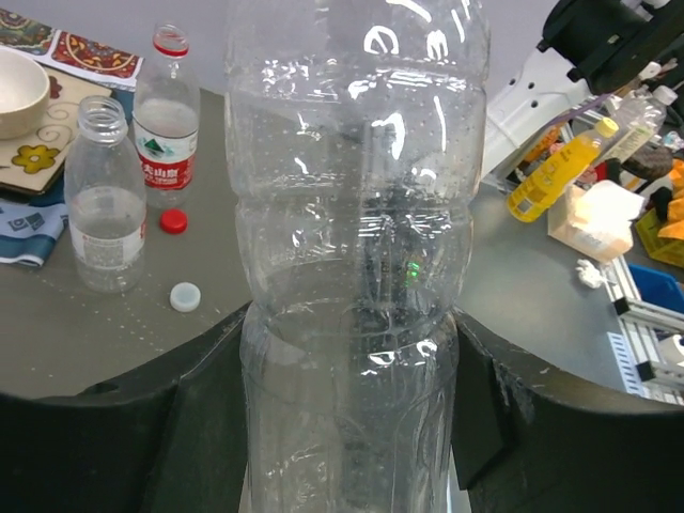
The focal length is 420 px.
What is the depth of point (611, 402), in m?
0.062
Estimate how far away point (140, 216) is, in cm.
38.4
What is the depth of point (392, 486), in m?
0.099
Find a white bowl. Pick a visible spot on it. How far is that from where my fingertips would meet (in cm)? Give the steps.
Where the fingertips would meet: pixel (350, 311), depth ≈ 14.9 cm
White bowl: pixel (19, 91), depth ≈ 49.3 cm
Ahead = object depth - fingertip depth = 49.3 - 14.9 = 34.4 cm
Right of the fingertips ≈ -39.2 cm
Down from the fingertips ≈ -21.7 cm
Total distance = √(ahead² + right² + down²) = √(34.4² + (-39.2)² + (-21.7)²) = 56.5 cm
